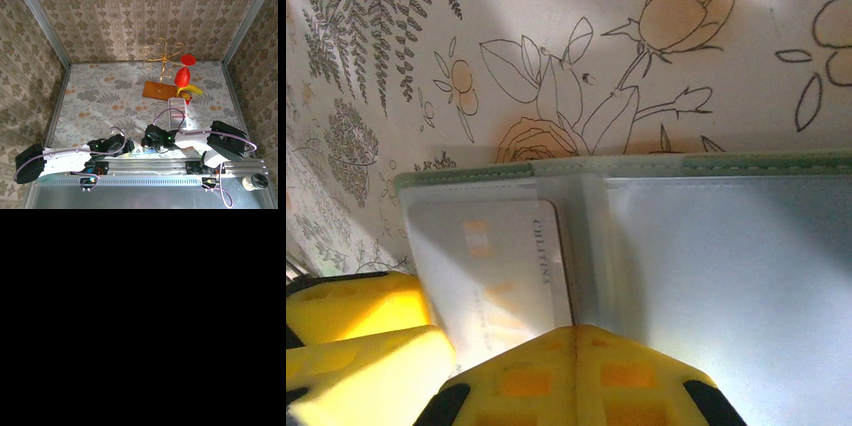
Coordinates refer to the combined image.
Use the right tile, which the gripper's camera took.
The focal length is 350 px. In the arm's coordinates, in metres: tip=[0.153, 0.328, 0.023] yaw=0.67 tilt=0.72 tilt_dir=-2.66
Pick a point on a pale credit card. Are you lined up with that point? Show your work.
Pale credit card: pixel (489, 266)
Where the gripper would land if it went straight down: (600, 325)
Error right in the image: about -0.030 m
Error up in the image: about 0.016 m
Image right, in the arm's axes = (cos(yaw), sin(yaw)) = (cos(0.67), sin(0.67)) = (0.784, 0.621)
Image up, in the arm's axes = (-sin(yaw), cos(yaw)) = (-0.621, 0.784)
Move = error right * image right + error up * image up = -0.030 * (0.784, 0.621) + 0.016 * (-0.621, 0.784) = (-0.033, -0.006) m
New position = tip + move = (0.153, 0.328) + (-0.033, -0.006) = (0.120, 0.322) m
Distance to move = sqrt((-0.033)^2 + (-0.006)^2) = 0.034 m
Lined up (within 0.02 m)? 0.034 >= 0.02, so no
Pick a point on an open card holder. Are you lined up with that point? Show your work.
Open card holder: pixel (710, 257)
Where the gripper would land if it went straight down: (600, 325)
Error right in the image: about 0.030 m
Error up in the image: about 0.031 m
Image right, in the arm's axes = (cos(yaw), sin(yaw)) = (cos(0.67), sin(0.67)) = (0.784, 0.621)
Image up, in the arm's axes = (-sin(yaw), cos(yaw)) = (-0.621, 0.784)
Move = error right * image right + error up * image up = 0.030 * (0.784, 0.621) + 0.031 * (-0.621, 0.784) = (0.004, 0.043) m
New position = tip + move = (0.153, 0.328) + (0.004, 0.043) = (0.157, 0.371) m
Distance to move = sqrt(0.004^2 + 0.043^2) = 0.043 m
Lined up (within 0.02 m)? 0.043 >= 0.02, so no
